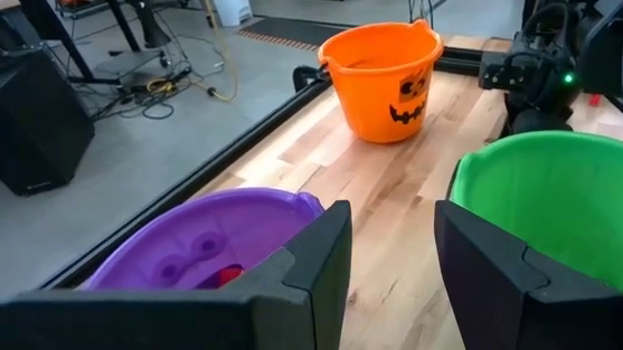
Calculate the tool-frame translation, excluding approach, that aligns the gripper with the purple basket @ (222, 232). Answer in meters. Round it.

0.12 meters left / 0.11 meters down

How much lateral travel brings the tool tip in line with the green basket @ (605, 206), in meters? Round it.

0.20 meters right

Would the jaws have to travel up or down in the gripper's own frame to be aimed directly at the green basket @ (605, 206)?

down

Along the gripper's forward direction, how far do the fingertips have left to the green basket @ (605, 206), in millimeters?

181 millimeters

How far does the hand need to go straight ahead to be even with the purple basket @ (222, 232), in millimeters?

157 millimeters

